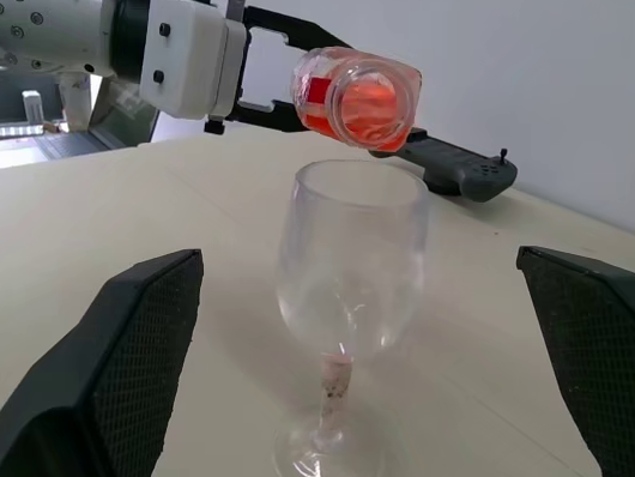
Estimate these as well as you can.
Looking through the camera, the spot at (430, 402) is about 329 millimeters away.
Looking through the camera, the spot at (358, 339) is about 225 millimeters away.
Looking through the camera, the spot at (187, 98) is about 212 millimeters away.
Looking through the camera, the spot at (545, 269) is about 95 millimeters away.
Looking through the camera, the spot at (135, 373) is about 69 millimeters away.
